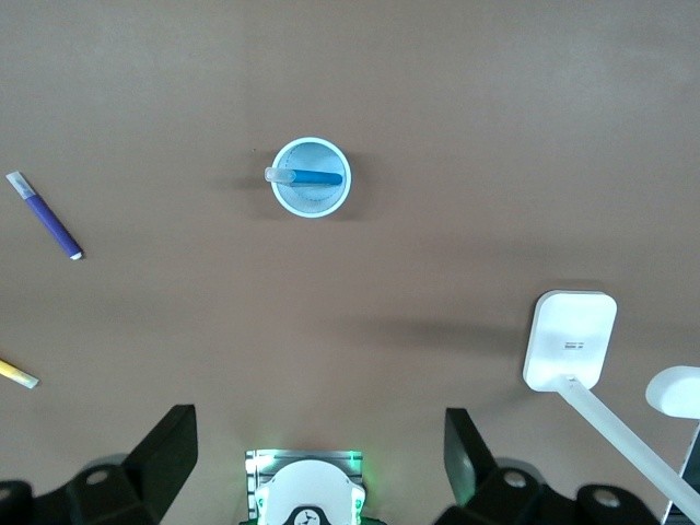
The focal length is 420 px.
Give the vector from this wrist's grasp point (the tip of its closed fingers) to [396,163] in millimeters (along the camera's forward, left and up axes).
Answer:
(404, -69, 195)

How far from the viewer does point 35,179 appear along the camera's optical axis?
55.8 cm

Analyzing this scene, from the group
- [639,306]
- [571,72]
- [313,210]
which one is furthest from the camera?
[639,306]

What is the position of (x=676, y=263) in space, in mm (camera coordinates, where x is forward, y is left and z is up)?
(626, -484, 2)

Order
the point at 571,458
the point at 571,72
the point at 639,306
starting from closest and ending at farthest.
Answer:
the point at 571,72 < the point at 639,306 < the point at 571,458

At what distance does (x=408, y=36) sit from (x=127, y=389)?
654 millimetres

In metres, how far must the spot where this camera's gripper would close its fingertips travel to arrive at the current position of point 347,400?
0.539

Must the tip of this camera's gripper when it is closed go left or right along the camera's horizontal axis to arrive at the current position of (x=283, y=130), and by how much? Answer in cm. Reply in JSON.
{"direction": "left", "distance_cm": 7.9}

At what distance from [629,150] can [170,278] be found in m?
0.665

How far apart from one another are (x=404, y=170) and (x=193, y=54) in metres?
0.302

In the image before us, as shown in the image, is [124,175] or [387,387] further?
[387,387]

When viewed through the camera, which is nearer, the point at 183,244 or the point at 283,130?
the point at 283,130

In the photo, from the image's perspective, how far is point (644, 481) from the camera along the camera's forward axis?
751mm

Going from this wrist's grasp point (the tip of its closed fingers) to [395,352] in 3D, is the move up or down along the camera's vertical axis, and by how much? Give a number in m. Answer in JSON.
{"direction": "down", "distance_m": 0.077}

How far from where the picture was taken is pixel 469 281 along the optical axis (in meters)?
0.624

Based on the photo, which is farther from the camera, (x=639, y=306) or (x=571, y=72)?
(x=639, y=306)

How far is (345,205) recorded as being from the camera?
58.3cm

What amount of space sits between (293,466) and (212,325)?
0.905ft

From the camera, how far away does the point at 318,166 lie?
558mm

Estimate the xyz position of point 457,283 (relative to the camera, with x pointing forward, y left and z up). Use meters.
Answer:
(0.624, -0.155, -0.029)

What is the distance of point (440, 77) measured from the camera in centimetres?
53.7

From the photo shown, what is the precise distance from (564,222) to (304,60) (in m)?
0.419

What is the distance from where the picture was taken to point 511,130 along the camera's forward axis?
560 mm

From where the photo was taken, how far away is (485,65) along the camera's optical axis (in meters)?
0.534

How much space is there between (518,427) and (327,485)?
1.087 feet

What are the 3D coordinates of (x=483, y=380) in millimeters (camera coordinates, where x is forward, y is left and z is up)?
(676, -210, -186)

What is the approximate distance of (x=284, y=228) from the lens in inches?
23.23
